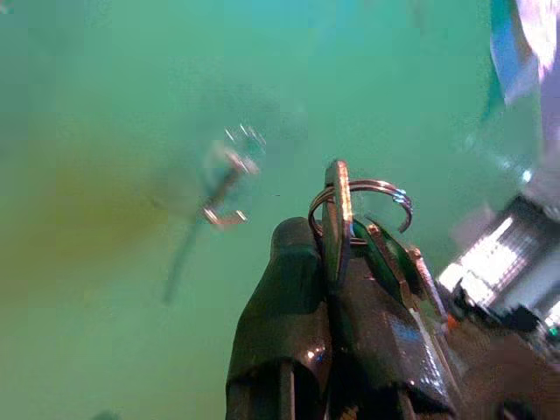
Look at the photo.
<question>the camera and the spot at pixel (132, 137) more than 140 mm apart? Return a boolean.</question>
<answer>false</answer>
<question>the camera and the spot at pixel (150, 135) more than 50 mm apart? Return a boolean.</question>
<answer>true</answer>
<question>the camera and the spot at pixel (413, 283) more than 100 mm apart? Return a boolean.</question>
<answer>false</answer>
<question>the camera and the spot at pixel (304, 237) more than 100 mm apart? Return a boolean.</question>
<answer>false</answer>
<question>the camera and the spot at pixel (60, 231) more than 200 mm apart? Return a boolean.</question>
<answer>false</answer>
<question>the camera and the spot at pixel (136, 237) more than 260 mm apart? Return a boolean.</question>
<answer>false</answer>
